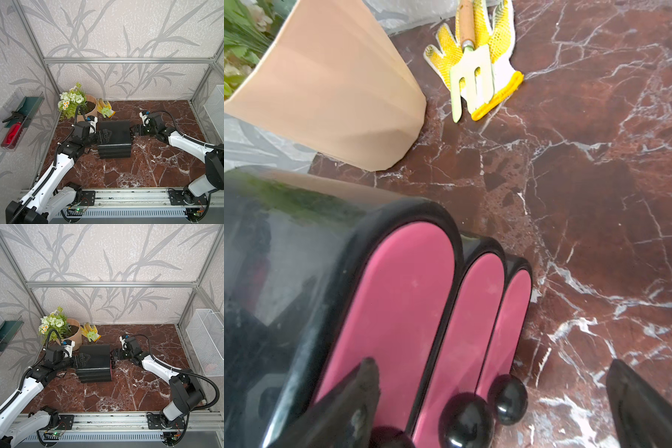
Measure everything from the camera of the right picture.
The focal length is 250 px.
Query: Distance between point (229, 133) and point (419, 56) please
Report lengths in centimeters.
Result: 38.6
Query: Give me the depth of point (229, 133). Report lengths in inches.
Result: 21.8
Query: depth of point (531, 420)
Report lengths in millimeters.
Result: 198
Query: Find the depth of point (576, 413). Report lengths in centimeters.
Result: 17.9
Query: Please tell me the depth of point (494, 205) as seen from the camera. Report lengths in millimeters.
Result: 281
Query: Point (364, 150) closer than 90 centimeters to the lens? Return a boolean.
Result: true
